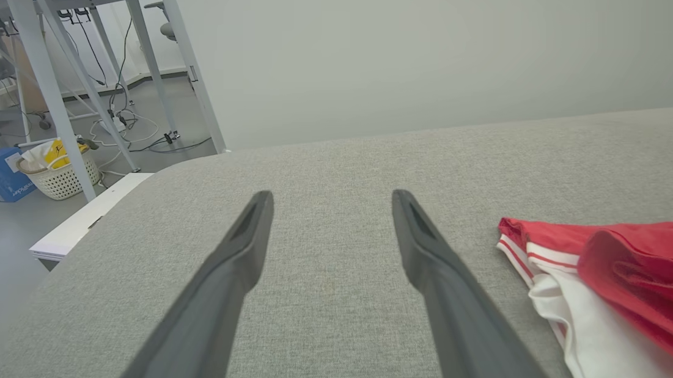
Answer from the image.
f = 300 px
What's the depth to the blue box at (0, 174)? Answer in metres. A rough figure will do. 1.16 m
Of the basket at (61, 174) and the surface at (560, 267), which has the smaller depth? the surface at (560, 267)
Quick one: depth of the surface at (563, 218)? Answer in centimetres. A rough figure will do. 26 cm
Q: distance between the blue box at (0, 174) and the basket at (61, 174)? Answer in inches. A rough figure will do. 14 in
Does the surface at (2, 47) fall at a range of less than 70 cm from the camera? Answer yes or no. no
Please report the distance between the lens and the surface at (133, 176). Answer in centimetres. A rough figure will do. 87 cm
